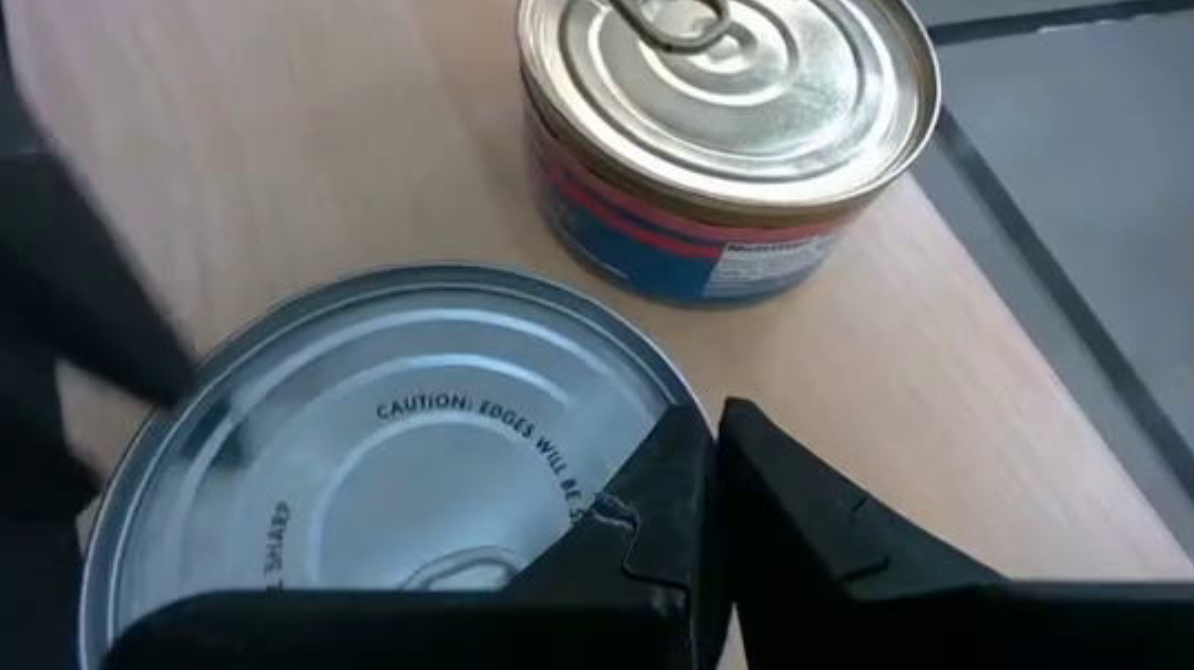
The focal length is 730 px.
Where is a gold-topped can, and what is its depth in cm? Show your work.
Location: (729, 49)
Endpoints: (529, 114), (935, 114)
Apparent size = 935 - 529 = 406 px
Real size ~ 7.8 cm
Depth = focal length * real size / apparent size = 730 * 7.8 / 406 = 14.0 cm
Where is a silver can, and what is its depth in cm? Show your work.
Location: (398, 438)
Endpoints: (97, 527), (668, 361)
Apparent size = sqrt((668 - 97)**2 + (527 - 361)**2) = 595 px
Real size ~ 8.7 cm
Depth = focal length * real size / apparent size = 730 * 8.7 / 595 = 10.7 cm
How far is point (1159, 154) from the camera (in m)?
1.759
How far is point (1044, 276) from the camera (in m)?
1.505
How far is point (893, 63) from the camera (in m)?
0.147
